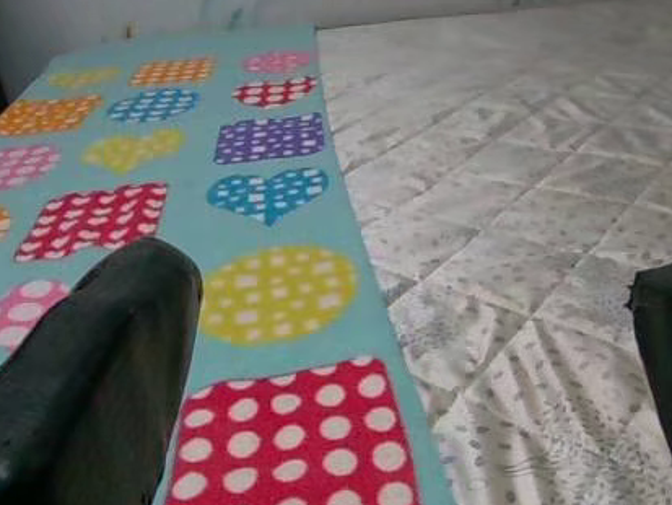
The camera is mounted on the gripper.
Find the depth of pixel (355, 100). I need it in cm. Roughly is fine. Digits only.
91

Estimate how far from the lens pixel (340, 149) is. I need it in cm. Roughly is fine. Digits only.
77

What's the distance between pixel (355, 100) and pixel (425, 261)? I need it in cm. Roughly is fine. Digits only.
42

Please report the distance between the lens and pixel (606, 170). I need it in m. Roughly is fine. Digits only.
0.65

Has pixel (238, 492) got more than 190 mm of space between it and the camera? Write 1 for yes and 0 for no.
1

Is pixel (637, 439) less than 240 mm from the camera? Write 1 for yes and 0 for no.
0

